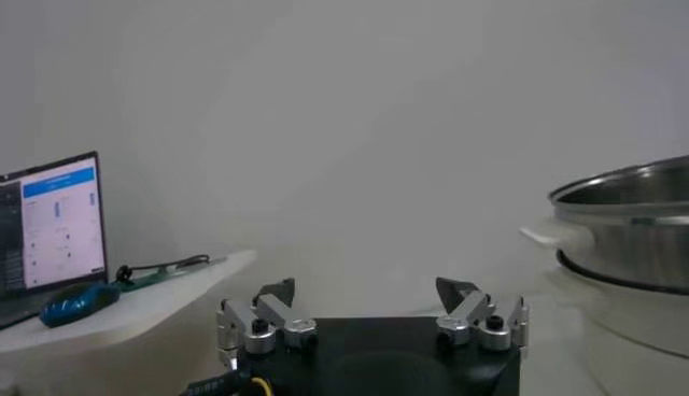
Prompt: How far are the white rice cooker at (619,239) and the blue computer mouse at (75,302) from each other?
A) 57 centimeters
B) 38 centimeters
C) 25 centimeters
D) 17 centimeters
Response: A) 57 centimeters

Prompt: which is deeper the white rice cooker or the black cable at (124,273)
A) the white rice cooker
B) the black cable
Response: B) the black cable

